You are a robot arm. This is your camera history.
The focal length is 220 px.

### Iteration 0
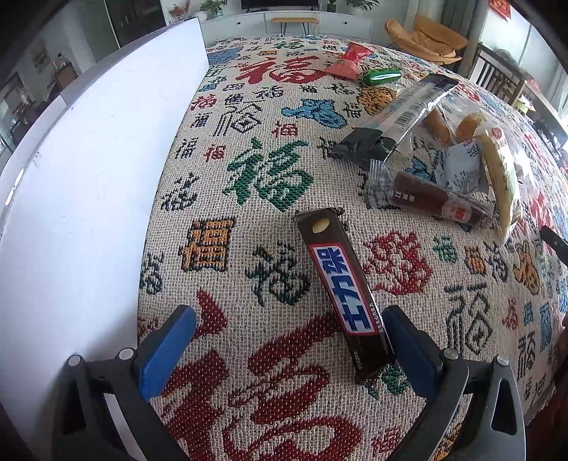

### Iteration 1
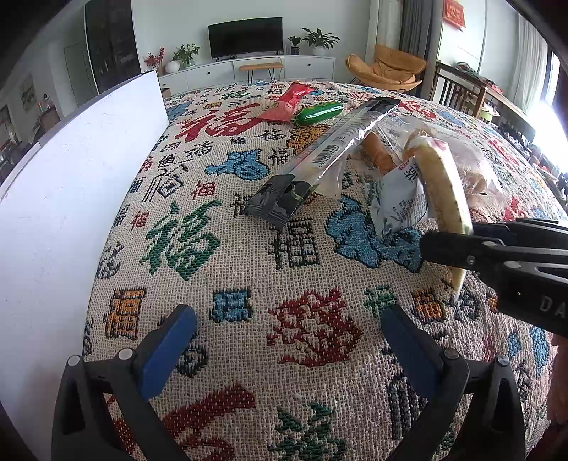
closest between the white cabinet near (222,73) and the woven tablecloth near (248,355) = woven tablecloth
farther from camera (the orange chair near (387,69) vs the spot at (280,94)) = orange chair near (387,69)
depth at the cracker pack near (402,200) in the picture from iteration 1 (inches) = 4.9
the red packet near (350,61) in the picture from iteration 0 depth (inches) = 8.1
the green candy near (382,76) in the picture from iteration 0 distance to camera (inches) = 8.0
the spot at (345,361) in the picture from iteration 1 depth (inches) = 3.8
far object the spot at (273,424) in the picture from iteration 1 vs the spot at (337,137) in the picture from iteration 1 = spot at (337,137) in the picture from iteration 1
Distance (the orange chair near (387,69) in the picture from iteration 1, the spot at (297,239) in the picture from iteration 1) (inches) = 93.4
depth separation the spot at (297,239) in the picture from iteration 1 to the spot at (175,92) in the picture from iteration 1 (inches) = 72.0
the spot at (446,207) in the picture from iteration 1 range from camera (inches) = 4.2
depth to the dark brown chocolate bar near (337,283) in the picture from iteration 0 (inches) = 4.0
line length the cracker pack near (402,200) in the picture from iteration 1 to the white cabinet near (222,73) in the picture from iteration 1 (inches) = 109.1
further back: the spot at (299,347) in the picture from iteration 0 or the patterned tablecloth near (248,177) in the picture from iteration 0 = patterned tablecloth near (248,177) in the picture from iteration 0
